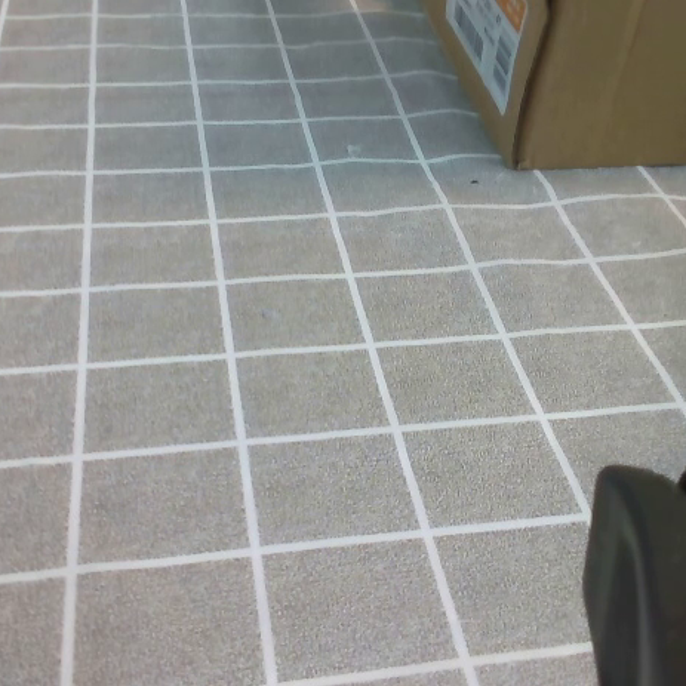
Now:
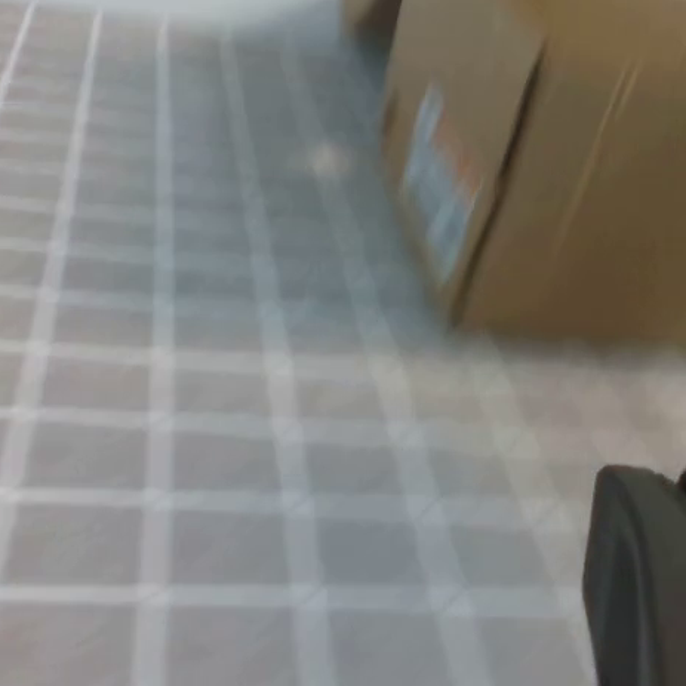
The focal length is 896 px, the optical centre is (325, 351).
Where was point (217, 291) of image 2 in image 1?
[260, 151]
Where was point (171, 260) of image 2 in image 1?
[209, 124]
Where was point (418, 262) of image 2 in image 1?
[468, 98]
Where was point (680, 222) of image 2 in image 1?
out of view
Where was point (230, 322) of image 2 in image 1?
[278, 181]
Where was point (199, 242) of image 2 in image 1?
[235, 103]
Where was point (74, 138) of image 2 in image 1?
[94, 11]
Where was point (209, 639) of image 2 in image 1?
[296, 488]
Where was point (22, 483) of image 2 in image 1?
[92, 358]
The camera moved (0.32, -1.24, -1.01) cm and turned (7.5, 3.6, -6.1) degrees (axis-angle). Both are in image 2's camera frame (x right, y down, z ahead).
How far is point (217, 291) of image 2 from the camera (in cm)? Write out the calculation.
Same point in image 1: (260, 151)
Lens distortion: small
With the camera's turn undone = (260, 151) rotated by (-7.5, -3.6, 6.1) degrees = (220, 262)
Shift in y = 262 - 291 = -29 px
Pixels from centre = 262 - 351 = -89 px
Depth = (focal length × move down - pixels from centre × move ahead) / shift = (896 × (-1.24) - (-89) × (-1.01)) / (-29) = (-1111.04 - 89.89) / (-29) = -1200.93 / (-29) = 41.4 cm
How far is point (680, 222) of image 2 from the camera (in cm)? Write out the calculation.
Same point in image 1: out of view, so can't triangulate
Depth ≈ 40.0 cm
